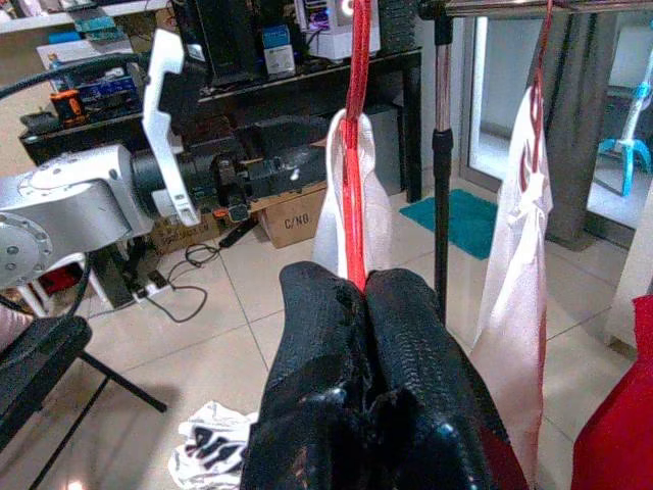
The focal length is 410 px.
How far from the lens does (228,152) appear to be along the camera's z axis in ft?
0.847

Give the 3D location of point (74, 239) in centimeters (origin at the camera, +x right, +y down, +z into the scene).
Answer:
(-15.3, 0.1, 25.0)

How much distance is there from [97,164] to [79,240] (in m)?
0.048

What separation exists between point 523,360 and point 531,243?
0.127 m

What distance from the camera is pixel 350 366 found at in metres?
0.063

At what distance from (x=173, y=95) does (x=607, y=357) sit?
1189mm

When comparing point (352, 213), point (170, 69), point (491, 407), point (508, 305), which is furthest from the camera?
point (508, 305)

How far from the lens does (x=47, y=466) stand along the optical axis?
0.908 m

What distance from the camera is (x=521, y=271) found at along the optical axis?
39.9cm

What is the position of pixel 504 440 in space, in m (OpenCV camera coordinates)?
(0.027, 0.030, 0.061)

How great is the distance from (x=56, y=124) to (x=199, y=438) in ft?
3.299

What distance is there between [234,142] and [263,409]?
222 millimetres

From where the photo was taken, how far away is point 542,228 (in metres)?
0.406

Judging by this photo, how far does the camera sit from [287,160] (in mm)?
268

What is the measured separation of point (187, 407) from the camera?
1090 mm

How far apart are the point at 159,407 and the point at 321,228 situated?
112.3 centimetres

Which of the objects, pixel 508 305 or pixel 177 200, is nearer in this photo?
pixel 177 200

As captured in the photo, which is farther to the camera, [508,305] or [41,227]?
[508,305]

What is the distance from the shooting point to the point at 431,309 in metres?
0.076

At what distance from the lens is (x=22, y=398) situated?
30.87 inches

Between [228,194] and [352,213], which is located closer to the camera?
[352,213]

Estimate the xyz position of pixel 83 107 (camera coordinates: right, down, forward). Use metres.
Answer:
(-0.778, -0.421, 1.315)

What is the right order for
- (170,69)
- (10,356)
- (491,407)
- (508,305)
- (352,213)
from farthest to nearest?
(10,356), (508,305), (170,69), (352,213), (491,407)
